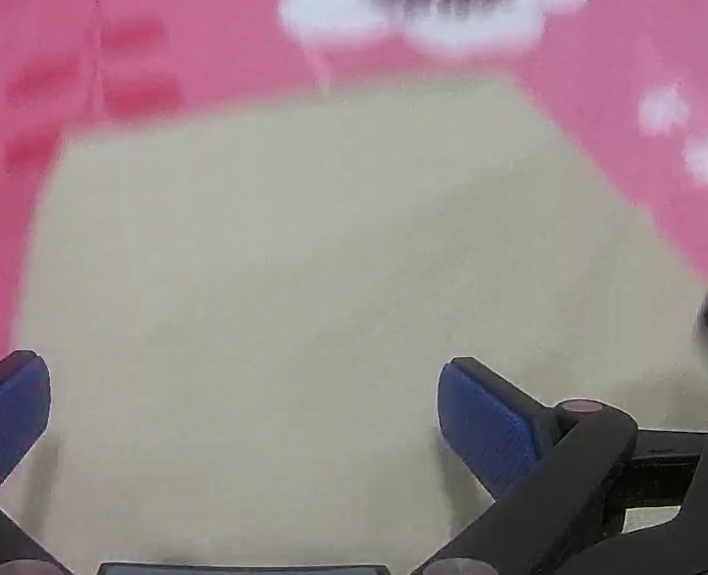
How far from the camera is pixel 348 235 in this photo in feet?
0.786

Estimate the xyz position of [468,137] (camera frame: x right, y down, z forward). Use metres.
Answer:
(0.046, -0.058, 0.286)

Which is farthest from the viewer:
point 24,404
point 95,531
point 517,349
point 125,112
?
point 125,112

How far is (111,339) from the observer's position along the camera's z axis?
7.95 inches

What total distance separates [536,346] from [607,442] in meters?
0.115

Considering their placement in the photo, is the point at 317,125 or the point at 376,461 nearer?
the point at 376,461

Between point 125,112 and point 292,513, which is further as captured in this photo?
point 125,112

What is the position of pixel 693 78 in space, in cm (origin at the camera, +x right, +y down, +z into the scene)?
(21.0, -11.9, 40.2)

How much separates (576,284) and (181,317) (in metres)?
0.122

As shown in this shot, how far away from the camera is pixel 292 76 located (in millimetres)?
403

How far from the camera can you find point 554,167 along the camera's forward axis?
0.274 meters

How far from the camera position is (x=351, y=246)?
0.236 metres

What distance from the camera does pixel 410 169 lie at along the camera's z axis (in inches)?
10.61

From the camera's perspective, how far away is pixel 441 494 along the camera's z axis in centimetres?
17.2

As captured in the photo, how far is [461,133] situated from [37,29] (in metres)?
0.328

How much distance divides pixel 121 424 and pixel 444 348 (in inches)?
3.51

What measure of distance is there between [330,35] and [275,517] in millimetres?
344

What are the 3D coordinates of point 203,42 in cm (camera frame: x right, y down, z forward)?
(-9.2, -15.2, 43.4)

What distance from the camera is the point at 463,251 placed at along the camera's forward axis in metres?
0.237

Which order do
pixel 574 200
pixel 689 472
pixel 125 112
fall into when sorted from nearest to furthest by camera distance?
pixel 689 472
pixel 574 200
pixel 125 112

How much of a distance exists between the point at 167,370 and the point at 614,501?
136 millimetres

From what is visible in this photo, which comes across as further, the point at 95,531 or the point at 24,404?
the point at 95,531

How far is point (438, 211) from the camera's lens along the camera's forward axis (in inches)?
9.90
